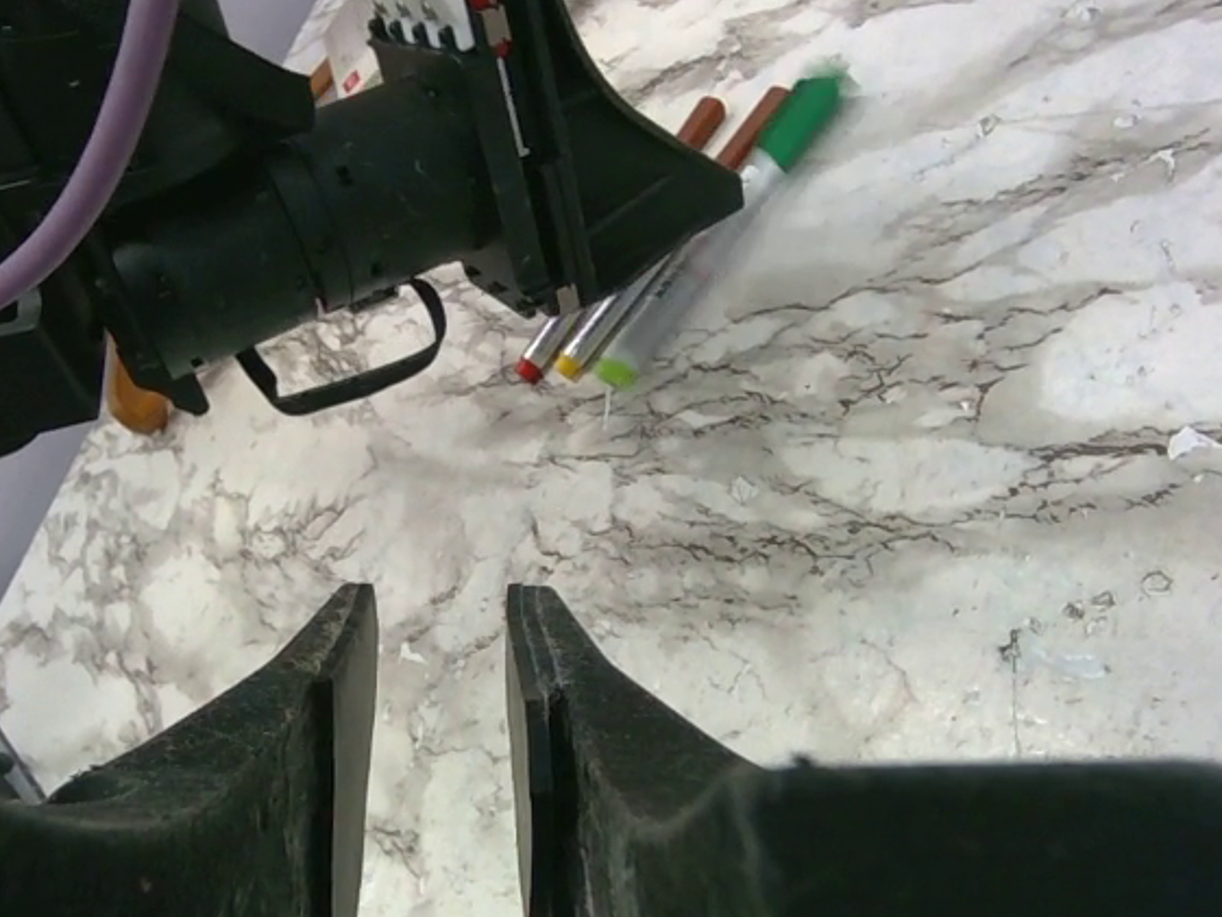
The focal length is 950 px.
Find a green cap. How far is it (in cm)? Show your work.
Pixel: (811, 107)
Edges: (769, 156), (839, 72)
Apparent size = sqrt((839 - 769)^2 + (156 - 72)^2) = 109 px
Physical size: about 4.0 cm
Depth = focal length * physical size / apparent size = 950 * 4.0 / 109 = 34.9 cm
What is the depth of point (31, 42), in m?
0.20
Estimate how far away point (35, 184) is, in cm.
22.5
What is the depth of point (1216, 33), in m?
0.27
